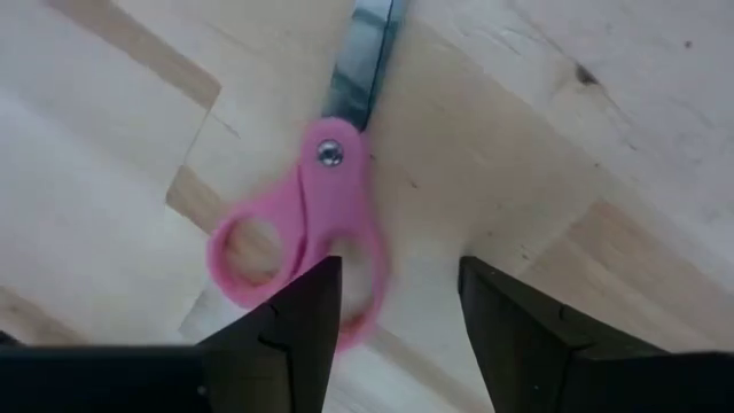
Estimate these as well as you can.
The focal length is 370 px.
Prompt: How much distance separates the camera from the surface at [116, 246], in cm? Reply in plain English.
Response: Seen from the camera, the surface at [116, 246] lies at a depth of 12.2 centimetres.

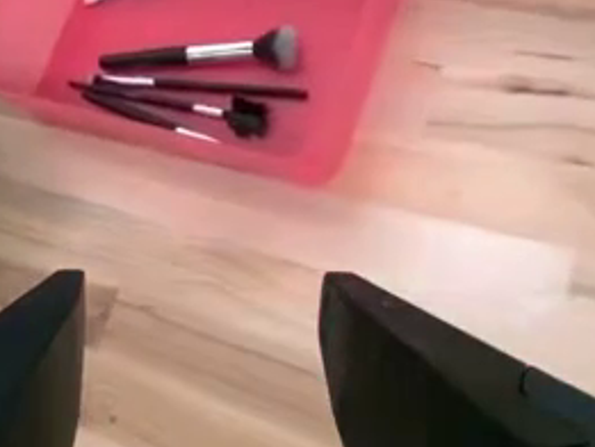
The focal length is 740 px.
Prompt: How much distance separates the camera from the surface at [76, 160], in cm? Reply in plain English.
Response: Seen from the camera, the surface at [76, 160] lies at a depth of 49.3 centimetres.

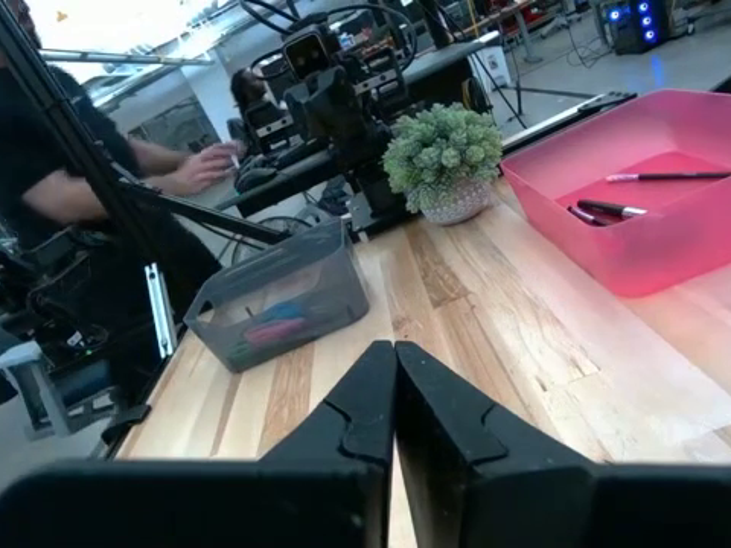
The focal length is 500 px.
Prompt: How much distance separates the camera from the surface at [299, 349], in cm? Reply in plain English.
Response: Seen from the camera, the surface at [299, 349] lies at a depth of 53.7 centimetres.

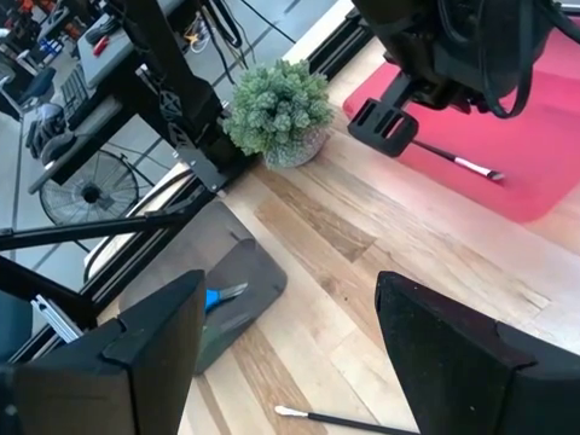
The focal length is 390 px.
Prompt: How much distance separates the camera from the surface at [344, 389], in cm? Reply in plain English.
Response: Seen from the camera, the surface at [344, 389] lies at a depth of 38.3 centimetres.

